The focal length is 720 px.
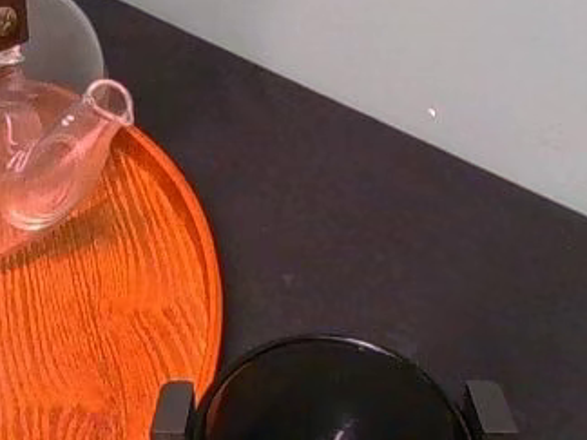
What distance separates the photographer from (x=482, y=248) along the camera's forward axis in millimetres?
314

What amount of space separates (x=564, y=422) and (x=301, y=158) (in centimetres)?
17.1

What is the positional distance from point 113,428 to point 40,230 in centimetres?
7.7

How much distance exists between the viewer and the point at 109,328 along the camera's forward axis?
24.8 centimetres

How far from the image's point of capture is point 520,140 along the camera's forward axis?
1.158 ft

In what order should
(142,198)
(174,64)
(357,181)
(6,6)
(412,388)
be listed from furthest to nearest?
(174,64) → (357,181) → (142,198) → (6,6) → (412,388)

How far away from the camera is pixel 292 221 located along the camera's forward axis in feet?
1.03

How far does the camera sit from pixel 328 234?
31.0cm

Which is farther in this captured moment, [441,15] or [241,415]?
[441,15]

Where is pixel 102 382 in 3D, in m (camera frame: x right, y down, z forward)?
(-0.061, 0.052, 0.230)

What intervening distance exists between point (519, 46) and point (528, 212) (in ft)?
0.26

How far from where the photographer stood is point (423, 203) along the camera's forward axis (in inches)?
13.17

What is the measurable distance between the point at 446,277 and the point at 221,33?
0.23 metres

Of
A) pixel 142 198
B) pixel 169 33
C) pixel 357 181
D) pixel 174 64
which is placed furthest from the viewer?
pixel 169 33

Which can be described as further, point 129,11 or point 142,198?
point 129,11

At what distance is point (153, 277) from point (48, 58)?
8.7 centimetres

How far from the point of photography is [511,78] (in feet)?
1.12

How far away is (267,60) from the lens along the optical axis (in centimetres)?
43.1

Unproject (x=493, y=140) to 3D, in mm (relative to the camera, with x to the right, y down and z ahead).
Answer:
(102, -41, 362)

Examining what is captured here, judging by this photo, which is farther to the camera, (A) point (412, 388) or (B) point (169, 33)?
(B) point (169, 33)

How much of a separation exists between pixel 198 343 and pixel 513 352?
0.12 meters

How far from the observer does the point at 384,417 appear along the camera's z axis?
0.617ft

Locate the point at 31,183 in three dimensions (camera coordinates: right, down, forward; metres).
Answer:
(-0.087, -0.012, 0.237)
